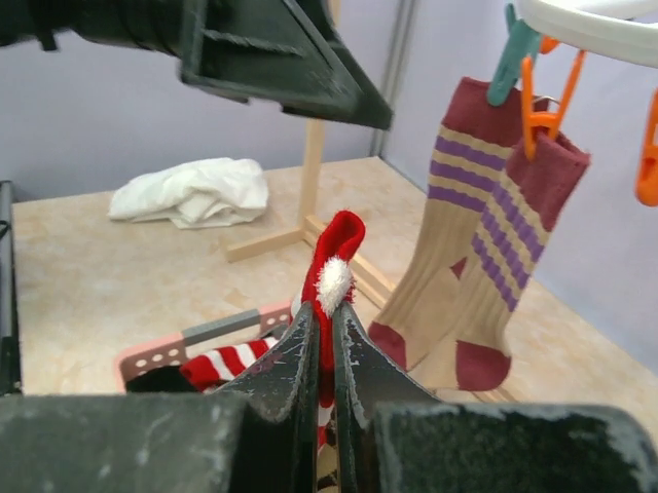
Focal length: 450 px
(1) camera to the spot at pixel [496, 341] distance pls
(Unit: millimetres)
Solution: Somewhere near 314 mm.
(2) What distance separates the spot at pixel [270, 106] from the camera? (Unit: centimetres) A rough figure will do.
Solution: Roughly 88 cm.
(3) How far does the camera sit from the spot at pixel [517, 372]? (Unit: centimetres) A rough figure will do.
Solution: I'd estimate 56 cm.
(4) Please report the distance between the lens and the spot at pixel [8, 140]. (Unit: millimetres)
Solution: That's 707 mm.
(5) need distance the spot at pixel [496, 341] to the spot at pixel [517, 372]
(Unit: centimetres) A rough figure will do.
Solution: Somewhere around 29 cm.
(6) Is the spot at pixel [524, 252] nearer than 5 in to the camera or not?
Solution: No.
